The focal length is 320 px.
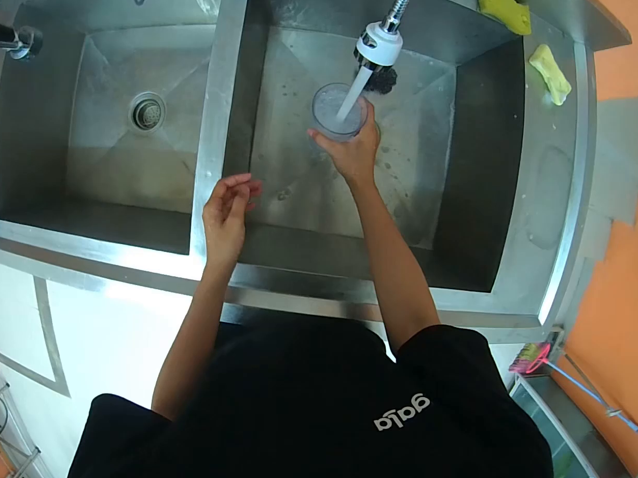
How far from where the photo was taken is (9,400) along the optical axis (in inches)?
48.10

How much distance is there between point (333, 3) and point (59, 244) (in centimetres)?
72.5

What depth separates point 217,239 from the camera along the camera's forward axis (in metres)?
0.39

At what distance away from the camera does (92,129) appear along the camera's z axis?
66.6 centimetres

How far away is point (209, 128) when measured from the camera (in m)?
0.43

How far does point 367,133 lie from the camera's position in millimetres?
448

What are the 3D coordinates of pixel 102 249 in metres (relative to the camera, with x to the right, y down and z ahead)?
(-0.374, 0.020, 0.463)

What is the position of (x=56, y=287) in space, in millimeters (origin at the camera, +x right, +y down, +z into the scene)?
(-1465, 294, 1329)

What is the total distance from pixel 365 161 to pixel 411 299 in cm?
20.8

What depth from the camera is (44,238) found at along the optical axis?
1.432 feet

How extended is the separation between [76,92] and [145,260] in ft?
2.01

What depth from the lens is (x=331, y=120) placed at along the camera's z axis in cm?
45.4

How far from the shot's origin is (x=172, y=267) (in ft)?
1.54

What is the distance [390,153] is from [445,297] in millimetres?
382

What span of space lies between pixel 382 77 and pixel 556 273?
0.60 metres

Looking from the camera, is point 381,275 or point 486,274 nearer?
point 381,275

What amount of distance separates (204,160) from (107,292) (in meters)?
1.80

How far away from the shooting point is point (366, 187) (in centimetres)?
46.7

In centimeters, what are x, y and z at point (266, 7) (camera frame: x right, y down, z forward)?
(-8.8, -47.5, 51.9)
